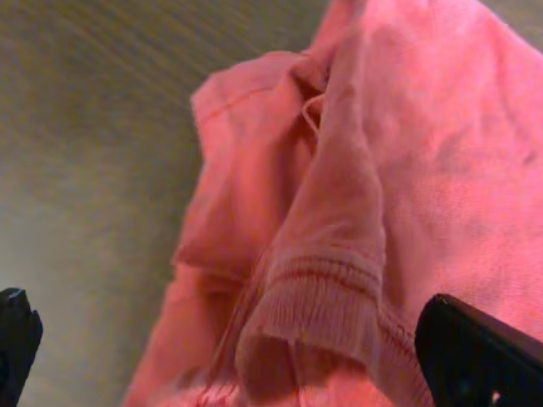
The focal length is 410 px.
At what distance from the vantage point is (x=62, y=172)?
0.18 metres

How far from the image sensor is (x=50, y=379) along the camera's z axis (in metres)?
0.17

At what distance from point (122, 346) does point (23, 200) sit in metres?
0.08

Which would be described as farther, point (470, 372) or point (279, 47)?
point (279, 47)

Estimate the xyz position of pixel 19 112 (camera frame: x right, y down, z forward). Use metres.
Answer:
(-0.119, -0.043, 0.180)

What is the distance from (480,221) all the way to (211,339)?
3.29 inches

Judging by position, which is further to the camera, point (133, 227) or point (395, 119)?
point (133, 227)

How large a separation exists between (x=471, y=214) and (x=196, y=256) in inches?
3.21

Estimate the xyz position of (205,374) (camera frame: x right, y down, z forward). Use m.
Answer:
(-0.019, 0.049, 0.113)

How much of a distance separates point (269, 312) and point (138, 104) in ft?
0.44

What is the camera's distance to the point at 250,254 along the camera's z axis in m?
0.13

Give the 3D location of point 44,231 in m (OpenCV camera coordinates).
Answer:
(-0.103, 0.013, 0.174)

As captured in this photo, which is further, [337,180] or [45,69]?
[45,69]

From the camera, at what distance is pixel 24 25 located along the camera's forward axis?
0.611ft

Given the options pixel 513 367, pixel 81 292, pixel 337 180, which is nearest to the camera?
pixel 513 367

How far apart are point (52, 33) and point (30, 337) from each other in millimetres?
160

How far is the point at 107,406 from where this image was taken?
16.8cm

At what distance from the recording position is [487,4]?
220mm

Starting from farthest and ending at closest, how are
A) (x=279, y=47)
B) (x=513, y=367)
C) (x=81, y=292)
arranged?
(x=279, y=47) → (x=81, y=292) → (x=513, y=367)

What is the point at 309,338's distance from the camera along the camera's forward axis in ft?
0.30

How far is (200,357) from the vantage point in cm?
12.0

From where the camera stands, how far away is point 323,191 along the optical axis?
0.346ft
